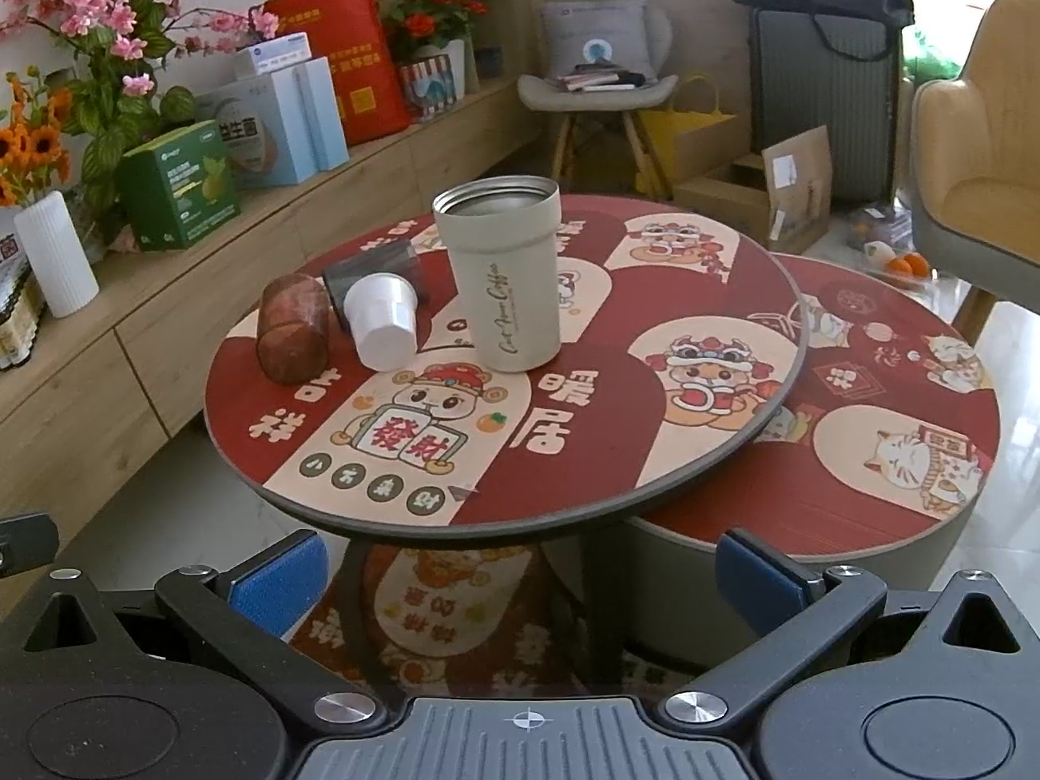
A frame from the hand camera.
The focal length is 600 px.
If this camera image were flipped horizontally twice, which side of the cream tumbler at (502, 274) would the reddish-brown cup at (291, 330) be on: left or right? Left.
In a Ken Burns effect going from the cream tumbler at (502, 274) to the reddish-brown cup at (291, 330), does the view drift left or right? Left.
